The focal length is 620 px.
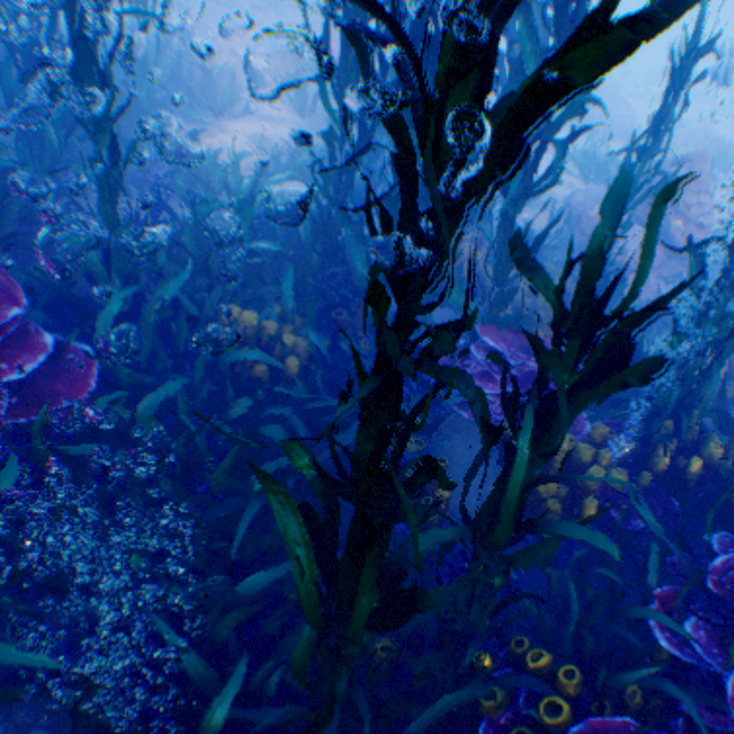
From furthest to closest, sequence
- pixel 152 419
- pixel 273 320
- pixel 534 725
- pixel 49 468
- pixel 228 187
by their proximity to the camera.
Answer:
pixel 228 187, pixel 273 320, pixel 152 419, pixel 49 468, pixel 534 725

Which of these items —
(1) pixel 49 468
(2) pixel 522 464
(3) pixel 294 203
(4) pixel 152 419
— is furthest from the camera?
(3) pixel 294 203

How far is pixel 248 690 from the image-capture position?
3315 mm

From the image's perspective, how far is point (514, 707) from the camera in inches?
124

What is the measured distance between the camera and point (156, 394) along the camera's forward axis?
4573 mm

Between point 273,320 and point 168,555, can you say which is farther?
point 273,320

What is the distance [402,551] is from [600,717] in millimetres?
1679

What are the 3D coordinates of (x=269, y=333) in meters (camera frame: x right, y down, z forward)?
(-0.83, -0.24, 5.87)

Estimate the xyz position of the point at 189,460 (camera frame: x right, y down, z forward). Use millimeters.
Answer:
(-1206, 686, 4484)

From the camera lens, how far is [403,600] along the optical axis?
2325mm

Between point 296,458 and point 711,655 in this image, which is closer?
point 296,458

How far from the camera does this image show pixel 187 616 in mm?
3584

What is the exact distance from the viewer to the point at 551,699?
3.10 m

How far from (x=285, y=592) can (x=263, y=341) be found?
2.54m

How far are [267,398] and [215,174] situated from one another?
4.86 meters

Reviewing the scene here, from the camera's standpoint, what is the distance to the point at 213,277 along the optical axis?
250 inches

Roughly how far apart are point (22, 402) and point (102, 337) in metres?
0.94

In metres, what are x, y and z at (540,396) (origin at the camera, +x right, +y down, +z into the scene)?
(0.76, 0.14, 2.65)

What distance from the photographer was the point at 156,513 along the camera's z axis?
13.6ft

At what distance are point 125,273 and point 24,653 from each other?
3.25m

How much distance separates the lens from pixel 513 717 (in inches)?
128

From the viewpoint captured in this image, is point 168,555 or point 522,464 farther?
point 168,555

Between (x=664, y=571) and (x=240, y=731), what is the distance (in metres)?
3.10
